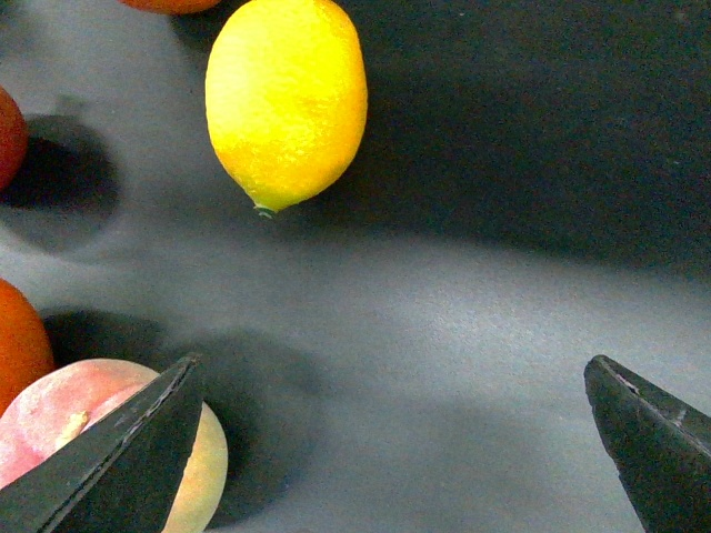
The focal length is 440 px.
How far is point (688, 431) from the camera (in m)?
0.07
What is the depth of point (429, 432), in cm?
18.7
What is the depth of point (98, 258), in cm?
23.4
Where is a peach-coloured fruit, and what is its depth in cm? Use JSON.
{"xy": [67, 422], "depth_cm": 14.5}
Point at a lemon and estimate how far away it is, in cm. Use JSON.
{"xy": [286, 100], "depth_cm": 15.5}
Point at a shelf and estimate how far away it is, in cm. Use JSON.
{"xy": [500, 279], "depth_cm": 19.4}
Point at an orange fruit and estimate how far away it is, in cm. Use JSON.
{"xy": [17, 345], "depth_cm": 18.0}
